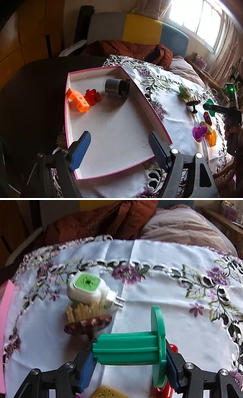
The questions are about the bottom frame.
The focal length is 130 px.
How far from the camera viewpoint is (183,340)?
15.7 cm

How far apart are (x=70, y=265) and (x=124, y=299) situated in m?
0.170

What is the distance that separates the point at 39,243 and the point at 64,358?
832 millimetres

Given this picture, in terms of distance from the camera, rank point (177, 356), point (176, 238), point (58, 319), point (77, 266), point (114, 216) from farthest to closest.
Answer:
point (114, 216) > point (176, 238) > point (77, 266) > point (58, 319) > point (177, 356)

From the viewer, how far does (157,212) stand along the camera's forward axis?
49.8cm

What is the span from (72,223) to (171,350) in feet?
2.405

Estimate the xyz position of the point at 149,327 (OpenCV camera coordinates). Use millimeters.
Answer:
(41, 42, 176)

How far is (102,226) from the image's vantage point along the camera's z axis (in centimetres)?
49.4

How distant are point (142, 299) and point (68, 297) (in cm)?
11.7

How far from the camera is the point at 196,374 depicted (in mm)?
59

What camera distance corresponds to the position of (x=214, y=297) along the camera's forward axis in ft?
0.635

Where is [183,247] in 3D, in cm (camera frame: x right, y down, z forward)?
(16.4, -14.0, 28.5)

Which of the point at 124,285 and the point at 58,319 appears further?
the point at 124,285

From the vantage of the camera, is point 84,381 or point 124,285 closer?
point 84,381

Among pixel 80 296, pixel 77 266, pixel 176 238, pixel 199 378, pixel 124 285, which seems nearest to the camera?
pixel 199 378

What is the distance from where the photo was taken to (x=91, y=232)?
0.492 metres

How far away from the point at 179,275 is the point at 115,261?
140mm

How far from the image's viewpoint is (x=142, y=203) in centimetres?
44.6

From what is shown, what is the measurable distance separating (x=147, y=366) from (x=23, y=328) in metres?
0.239

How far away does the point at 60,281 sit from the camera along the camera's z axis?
0.821ft

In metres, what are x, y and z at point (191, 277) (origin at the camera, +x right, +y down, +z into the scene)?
(0.141, -0.046, 0.225)

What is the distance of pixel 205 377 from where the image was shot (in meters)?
0.058
